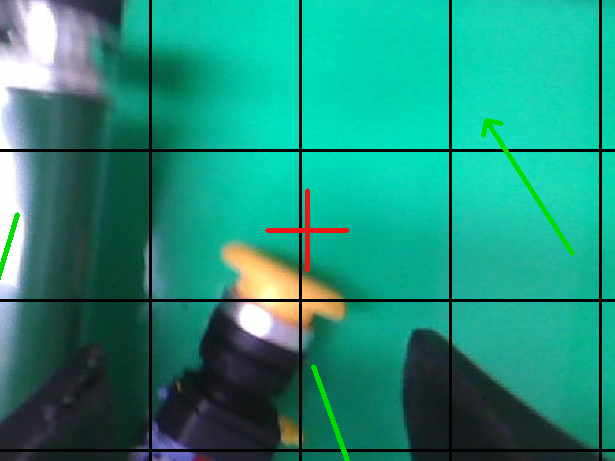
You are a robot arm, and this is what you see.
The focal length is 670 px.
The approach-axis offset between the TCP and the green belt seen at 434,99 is 12.1 centimetres.
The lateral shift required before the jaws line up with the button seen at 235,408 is 0.8 centimetres to the left.
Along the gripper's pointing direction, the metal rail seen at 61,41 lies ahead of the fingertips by 5.1 centimetres.
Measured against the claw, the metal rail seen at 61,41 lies left.
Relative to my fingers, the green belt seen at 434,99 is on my right.
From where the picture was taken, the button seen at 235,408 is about 18.2 centimetres away.
